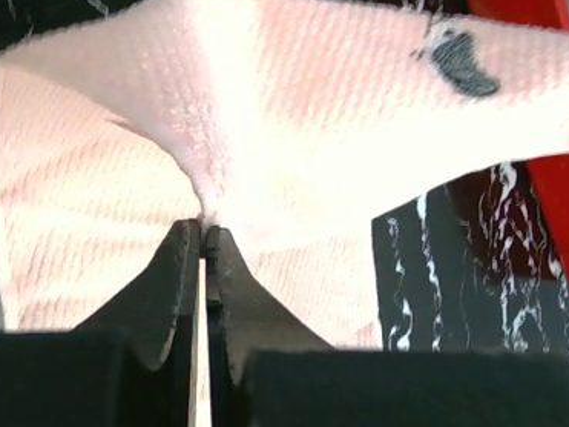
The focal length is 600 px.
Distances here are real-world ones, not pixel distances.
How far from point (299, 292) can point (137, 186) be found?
0.144 metres

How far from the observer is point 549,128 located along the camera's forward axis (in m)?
0.241

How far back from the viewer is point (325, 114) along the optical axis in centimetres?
19.9

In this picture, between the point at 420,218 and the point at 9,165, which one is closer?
the point at 9,165

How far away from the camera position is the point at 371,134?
20.8 centimetres

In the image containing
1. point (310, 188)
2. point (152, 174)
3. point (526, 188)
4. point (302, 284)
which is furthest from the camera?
point (526, 188)

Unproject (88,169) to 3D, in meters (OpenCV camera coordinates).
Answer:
(-0.092, -0.020, 0.272)

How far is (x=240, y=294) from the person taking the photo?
9.7 cm

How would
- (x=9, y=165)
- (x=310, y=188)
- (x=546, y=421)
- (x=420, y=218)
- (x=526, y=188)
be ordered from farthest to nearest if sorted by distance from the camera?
(x=526, y=188) → (x=420, y=218) → (x=9, y=165) → (x=310, y=188) → (x=546, y=421)

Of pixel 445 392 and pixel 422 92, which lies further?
pixel 422 92

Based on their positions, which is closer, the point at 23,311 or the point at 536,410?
the point at 536,410

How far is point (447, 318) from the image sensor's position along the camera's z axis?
509mm

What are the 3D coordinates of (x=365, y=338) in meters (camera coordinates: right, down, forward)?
(0.055, 0.087, 0.436)

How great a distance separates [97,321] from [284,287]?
299mm

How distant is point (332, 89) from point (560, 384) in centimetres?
17.0

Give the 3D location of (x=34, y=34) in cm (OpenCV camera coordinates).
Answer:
(-11.3, -8.1, 25.5)

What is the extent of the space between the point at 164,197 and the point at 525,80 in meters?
0.168

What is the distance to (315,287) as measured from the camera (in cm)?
39.6

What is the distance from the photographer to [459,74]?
0.712 feet

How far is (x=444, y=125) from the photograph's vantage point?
21.9 cm

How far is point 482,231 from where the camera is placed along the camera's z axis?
1.746 feet

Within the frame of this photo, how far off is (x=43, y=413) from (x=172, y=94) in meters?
0.146
